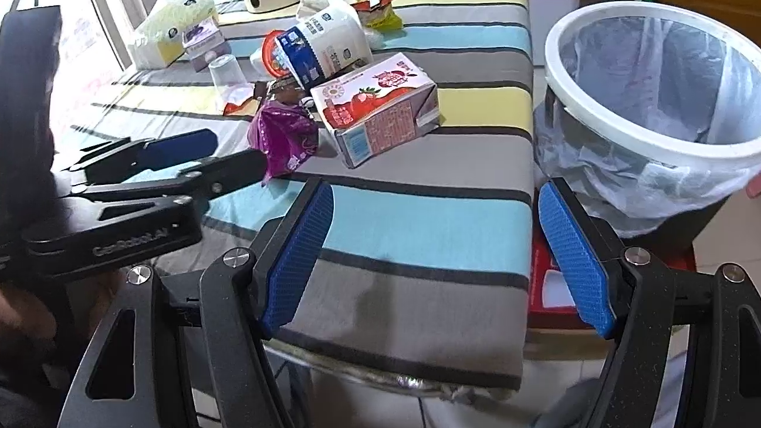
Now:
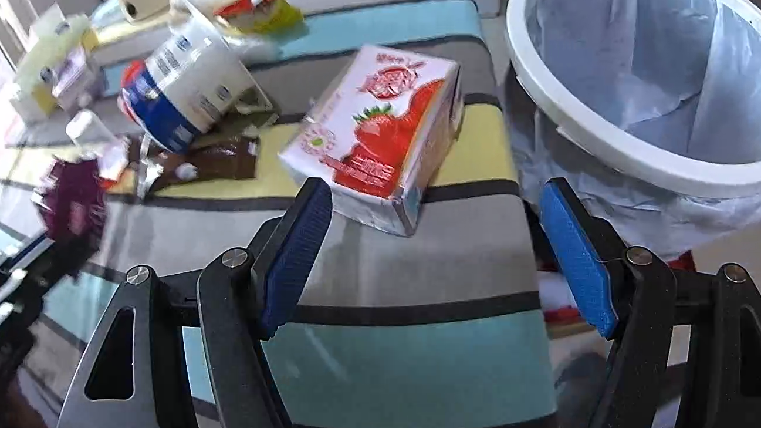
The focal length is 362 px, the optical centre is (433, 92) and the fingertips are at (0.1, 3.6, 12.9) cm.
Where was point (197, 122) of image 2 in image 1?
[325, 68]
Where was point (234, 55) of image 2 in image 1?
[362, 29]
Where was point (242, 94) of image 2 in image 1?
[358, 59]
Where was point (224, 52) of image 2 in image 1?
[355, 27]
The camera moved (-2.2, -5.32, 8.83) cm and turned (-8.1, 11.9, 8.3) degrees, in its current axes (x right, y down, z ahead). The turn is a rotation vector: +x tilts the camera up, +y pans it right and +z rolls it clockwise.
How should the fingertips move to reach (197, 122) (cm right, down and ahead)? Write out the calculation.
In image 1: (325, 68)
Lens distortion: too large to triangulate
Depth ≈ 15.4 cm
Right of the camera ≈ -11.9 cm
Down from the camera ≈ 1.5 cm
Offset = (right, down, depth) - fingertips = (-11.9, 1.5, 15.4) - (0.1, 3.6, 12.9) = (-12.0, -2.1, 2.5) cm
Between the fingers? no
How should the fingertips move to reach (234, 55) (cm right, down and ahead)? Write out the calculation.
In image 1: (362, 29)
Lens distortion: large, but it has little effect on this depth
Corrected for the turn = (362, 29) rotated by (8.1, -11.9, -8.3) degrees = (262, -14)
Parallax in y = -14 - 55 = -69 px
Pixels from centre = -14 - 92 = -106 px
Depth = (focal length · move down - pixels from centre · move ahead) / parallax = (362 · (-5.32) - (-106) · 8.83) / (-69) = (-1925.84 - (-935.98)) / (-69) = -989.86 / (-69) = 14.3 cm
Right of the camera ≈ -8.8 cm
Down from the camera ≈ -1.7 cm
Offset = (right, down, depth) - fingertips = (-8.8, -1.7, 14.3) - (0.1, 3.6, 12.9) = (-8.9, -5.3, 1.4) cm
Between the fingers? no
